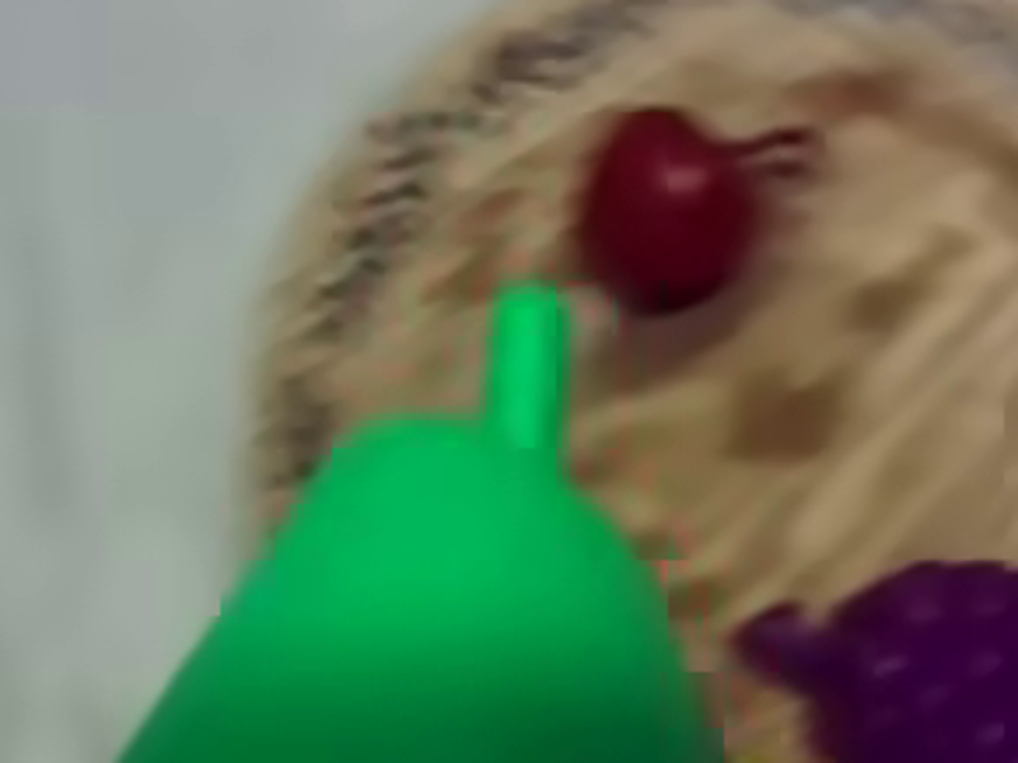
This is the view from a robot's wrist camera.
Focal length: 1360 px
Give me the width of the red fruit located at x=655, y=208, please. I need it in m. My estimate is 0.05m.
How far is the red fruit located at x=655, y=208 located from the grapes located at x=1012, y=687? I need it in m. It comes to 0.15m.
Depth of the grapes located at x=1012, y=687 from the viewer? I need it in m. I'd estimate 0.31m.
